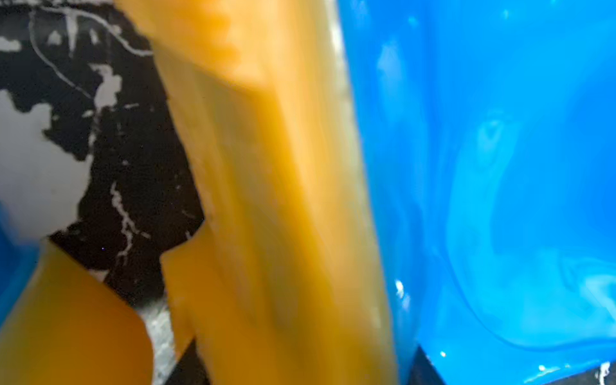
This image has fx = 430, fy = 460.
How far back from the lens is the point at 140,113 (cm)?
10.3cm
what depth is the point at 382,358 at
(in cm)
8.0cm
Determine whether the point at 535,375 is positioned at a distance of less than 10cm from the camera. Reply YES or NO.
NO
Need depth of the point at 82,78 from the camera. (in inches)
3.8in
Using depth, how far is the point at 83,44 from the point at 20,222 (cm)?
4.1cm
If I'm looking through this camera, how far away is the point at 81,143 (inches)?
3.9in
